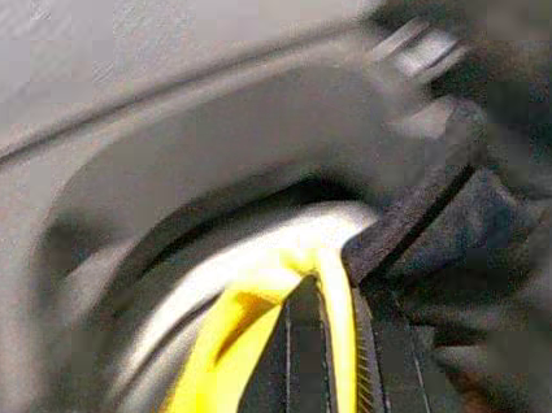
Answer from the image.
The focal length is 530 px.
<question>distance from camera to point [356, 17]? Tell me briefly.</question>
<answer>I'd estimate 13.3 inches.</answer>
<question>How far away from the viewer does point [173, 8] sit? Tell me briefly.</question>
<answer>Approximately 10.8 inches.</answer>
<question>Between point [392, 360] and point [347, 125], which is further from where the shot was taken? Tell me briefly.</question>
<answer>Probably point [347, 125].</answer>
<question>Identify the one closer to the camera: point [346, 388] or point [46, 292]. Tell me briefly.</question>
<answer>Closer: point [346, 388]</answer>
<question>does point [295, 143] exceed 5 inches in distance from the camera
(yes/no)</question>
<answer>yes</answer>
